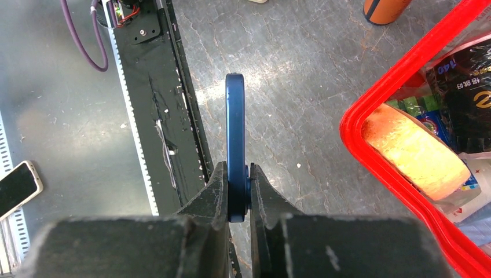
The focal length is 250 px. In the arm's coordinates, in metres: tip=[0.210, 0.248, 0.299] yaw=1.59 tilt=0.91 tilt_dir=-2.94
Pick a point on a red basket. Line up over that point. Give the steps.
Red basket: pixel (469, 260)
Where the gripper would land: (281, 149)
Offset right in the image: about 0.147 m
Offset up in the image: about -0.068 m
Image right, in the arm's axes = (cos(yaw), sin(yaw)) = (cos(1.59), sin(1.59)) = (-0.019, 1.000)
Image up, in the arm's axes = (-sin(yaw), cos(yaw)) = (-1.000, -0.019)
Move = offset right * image right + offset up * image up = 0.147 * (-0.019, 1.000) + (-0.068) * (-1.000, -0.019) = (0.065, 0.148) m
Goal = tip + move = (0.210, 0.248) + (0.065, 0.148) = (0.275, 0.396) m
Length of the move = sqrt(0.065^2 + 0.148^2) = 0.162 m
Lined up before the move (within 0.02 m)? 0.162 >= 0.02, so no
